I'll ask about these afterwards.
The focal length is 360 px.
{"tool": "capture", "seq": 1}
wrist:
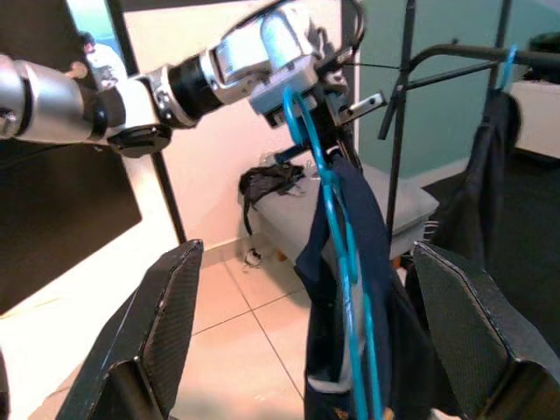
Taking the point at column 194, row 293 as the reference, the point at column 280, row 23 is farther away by 18.1cm.
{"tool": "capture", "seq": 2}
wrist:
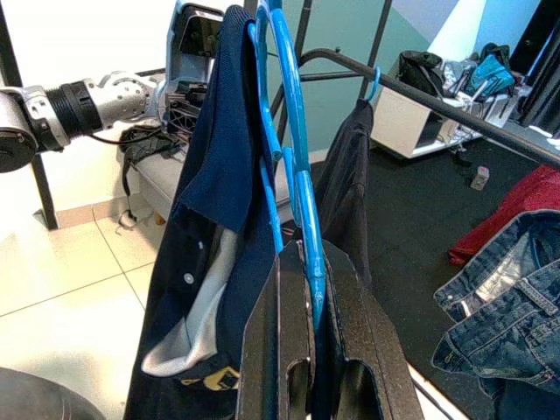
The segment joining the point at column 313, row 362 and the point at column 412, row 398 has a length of 1.8cm.
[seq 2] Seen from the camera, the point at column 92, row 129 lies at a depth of 35.9cm.
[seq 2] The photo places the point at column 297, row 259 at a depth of 8.6cm.
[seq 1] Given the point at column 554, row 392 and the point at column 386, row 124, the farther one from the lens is the point at column 386, row 124.
